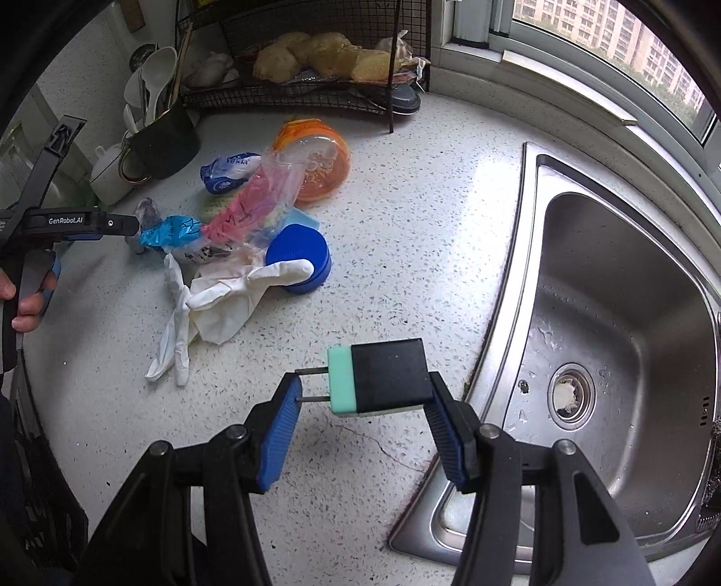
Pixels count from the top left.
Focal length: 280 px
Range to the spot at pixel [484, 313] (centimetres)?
approximately 16.2 centimetres
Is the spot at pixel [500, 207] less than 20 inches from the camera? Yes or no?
yes
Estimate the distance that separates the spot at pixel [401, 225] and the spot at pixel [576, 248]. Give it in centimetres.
approximately 26.5 centimetres
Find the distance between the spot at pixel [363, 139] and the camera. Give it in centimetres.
approximately 23.6 centimetres
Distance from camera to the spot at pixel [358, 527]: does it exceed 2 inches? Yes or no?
yes
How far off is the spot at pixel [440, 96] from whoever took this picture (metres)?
approximately 0.271 metres
